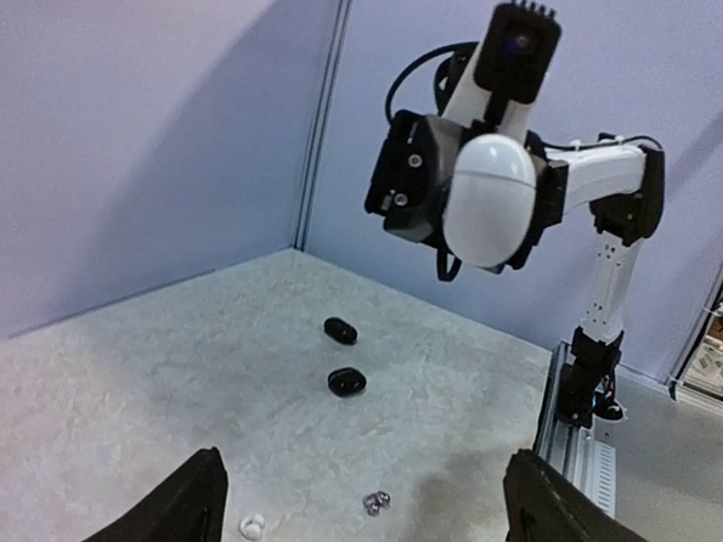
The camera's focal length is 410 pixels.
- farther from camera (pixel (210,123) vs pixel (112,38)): Pixel (210,123)
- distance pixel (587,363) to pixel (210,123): 0.815 m
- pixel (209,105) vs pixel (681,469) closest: Pixel (681,469)
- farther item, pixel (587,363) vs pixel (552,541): Pixel (587,363)
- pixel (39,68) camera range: 0.408 m
